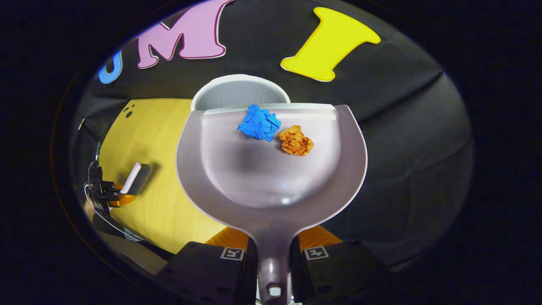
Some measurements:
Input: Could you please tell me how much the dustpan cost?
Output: Can't tell from the photo.
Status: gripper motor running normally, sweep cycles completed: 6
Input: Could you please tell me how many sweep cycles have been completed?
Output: The status reports 6 completed sweep cycles.
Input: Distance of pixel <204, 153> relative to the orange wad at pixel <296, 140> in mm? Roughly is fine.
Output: 121 mm
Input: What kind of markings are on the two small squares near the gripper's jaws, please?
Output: Black and white patterns.
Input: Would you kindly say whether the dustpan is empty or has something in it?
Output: It has something in it.
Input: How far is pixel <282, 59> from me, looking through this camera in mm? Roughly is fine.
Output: 265 mm
